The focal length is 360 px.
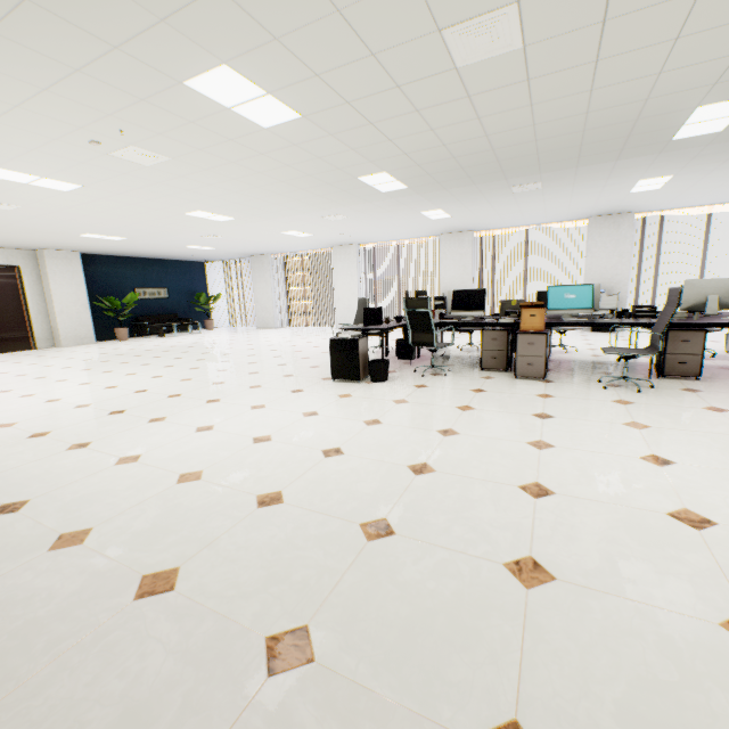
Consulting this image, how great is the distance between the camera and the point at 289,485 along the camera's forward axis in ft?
8.09

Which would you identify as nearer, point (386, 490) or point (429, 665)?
point (429, 665)

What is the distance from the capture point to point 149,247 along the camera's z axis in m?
11.7

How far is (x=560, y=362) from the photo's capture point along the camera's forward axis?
19.8 feet

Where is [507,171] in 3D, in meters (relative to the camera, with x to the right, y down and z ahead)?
(2.19, -2.95, 5.58)

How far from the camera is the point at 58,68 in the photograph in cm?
273

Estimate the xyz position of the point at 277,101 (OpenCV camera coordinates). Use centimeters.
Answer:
(-79, -239, 332)

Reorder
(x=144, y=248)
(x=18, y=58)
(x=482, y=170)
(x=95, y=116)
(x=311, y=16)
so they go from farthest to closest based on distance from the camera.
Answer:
1. (x=144, y=248)
2. (x=482, y=170)
3. (x=95, y=116)
4. (x=18, y=58)
5. (x=311, y=16)

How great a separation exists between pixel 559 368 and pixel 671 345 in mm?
1362

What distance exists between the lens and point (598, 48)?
9.07 feet

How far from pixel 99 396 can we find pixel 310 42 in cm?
498

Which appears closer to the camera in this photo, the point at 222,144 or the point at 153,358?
the point at 222,144

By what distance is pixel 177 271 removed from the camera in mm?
15383

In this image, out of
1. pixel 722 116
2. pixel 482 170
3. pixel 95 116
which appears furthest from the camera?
pixel 482 170

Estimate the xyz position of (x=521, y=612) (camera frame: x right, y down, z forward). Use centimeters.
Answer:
(61, 97, 143)

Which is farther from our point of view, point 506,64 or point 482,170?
point 482,170

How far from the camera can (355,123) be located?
3.81 metres

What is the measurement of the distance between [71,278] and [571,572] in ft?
48.8

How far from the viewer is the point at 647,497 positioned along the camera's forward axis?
2.16 metres

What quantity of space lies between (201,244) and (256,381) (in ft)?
25.6

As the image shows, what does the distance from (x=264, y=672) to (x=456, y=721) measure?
63cm

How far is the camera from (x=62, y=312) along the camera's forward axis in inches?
453

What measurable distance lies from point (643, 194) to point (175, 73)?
28.0 feet
